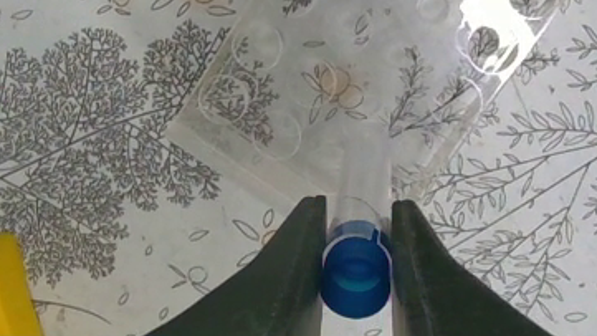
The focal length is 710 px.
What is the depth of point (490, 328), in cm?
8.1
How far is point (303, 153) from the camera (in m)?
0.245
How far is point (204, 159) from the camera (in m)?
0.247
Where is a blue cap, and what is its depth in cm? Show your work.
Pixel: (354, 282)
Edges: (356, 220), (356, 318)
Size in pixels = 318 - 220 = 98 px
Actual size ≈ 1.8 cm
Distance = focal length · actual size / size in pixels = 710 · 1.8 / 98 = 13.0 cm
